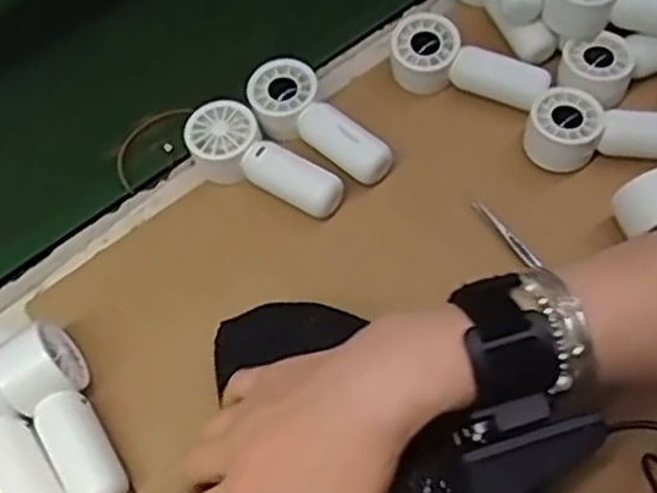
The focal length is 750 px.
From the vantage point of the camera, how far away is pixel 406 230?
55.4cm

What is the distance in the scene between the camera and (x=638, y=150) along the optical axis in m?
0.471

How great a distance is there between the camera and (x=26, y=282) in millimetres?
500

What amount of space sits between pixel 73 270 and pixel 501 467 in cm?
31.4

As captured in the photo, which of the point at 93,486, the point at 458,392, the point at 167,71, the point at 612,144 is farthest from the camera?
the point at 167,71

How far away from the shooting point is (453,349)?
0.966 feet

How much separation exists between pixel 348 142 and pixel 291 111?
4.8cm

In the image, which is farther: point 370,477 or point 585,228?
point 585,228

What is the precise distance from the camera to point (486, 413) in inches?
12.24

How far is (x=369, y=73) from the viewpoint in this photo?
0.529 m

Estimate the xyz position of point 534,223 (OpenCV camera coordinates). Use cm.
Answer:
(14.6, -1.6, 51.7)

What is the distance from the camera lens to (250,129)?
489 mm

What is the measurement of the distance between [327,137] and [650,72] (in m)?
0.226

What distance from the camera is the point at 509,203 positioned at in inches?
20.55

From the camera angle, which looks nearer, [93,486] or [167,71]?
[93,486]

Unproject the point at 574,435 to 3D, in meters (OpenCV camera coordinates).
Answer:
(0.107, 0.081, 0.317)

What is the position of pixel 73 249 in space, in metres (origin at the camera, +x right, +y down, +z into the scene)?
(-0.168, 0.001, 0.511)

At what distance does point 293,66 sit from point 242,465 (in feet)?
0.918

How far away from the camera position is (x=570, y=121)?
46.2cm

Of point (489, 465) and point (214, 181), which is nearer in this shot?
point (489, 465)

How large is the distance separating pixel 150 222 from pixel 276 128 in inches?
4.14

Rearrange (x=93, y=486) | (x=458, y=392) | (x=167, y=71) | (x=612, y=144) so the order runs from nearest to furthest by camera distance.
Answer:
(x=458, y=392) < (x=93, y=486) < (x=612, y=144) < (x=167, y=71)

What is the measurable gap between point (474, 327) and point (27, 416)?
0.267 metres
